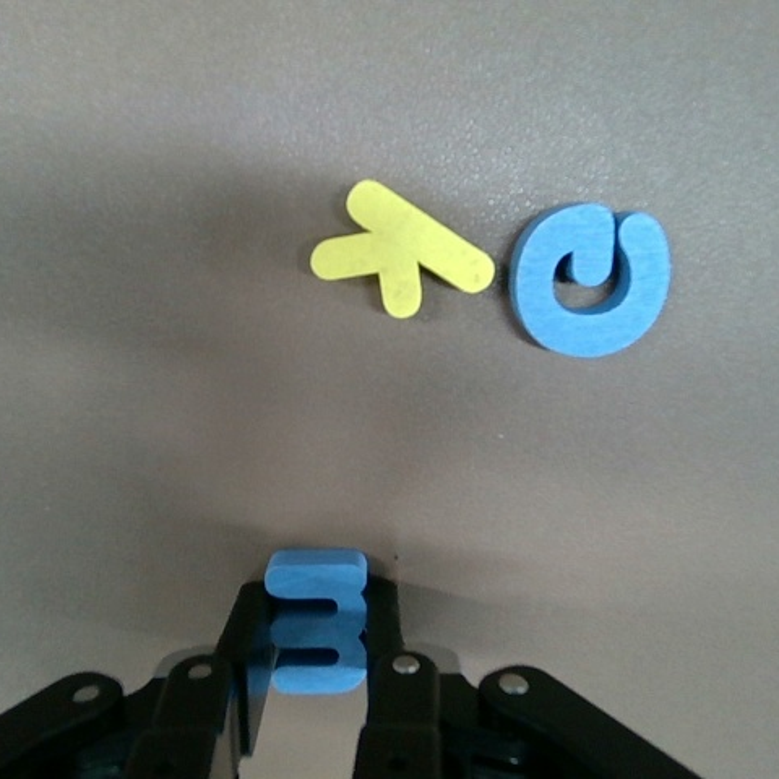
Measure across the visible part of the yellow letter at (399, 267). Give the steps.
Actual size ≈ 1.9 cm
Opposite edges: (381, 298), (431, 218)
Size in pixels = √((431 − 381)² + (298 − 218)²) = 94 px
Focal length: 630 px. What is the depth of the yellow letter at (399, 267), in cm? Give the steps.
Distance = focal length × actual size ÷ size in pixels = 630 × 1.9 ÷ 94 = 12.7 cm
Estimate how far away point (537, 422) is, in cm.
14.3
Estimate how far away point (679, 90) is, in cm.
12.4
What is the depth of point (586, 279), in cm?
12.8
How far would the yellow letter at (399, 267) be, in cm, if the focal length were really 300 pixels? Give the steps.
Distance = focal length × actual size ÷ size in pixels = 300 × 1.9 ÷ 94 = 6.1 cm
